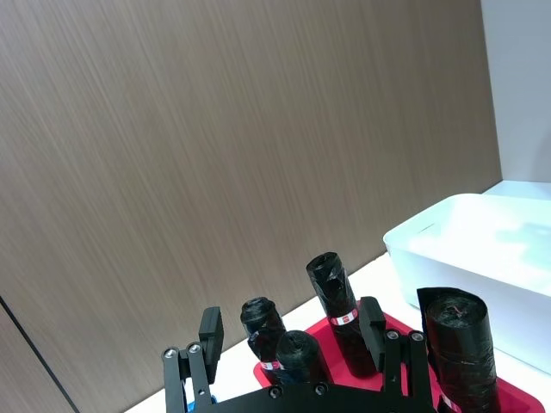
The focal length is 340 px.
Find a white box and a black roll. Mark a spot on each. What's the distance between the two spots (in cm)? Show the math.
White box: pixel (483, 245), depth ≈ 56.9 cm
Black roll: pixel (325, 270), depth ≈ 39.6 cm
Offset across the image ≈ 29.2 cm
Depth offset = 56.9 - 39.6 = 17.3 cm
Distance = √(offset across the image² + depth offset²) = √(29.2² + 17.3²) = 33.9 cm
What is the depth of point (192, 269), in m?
0.53
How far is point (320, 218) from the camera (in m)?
0.62
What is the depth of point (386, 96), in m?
0.65
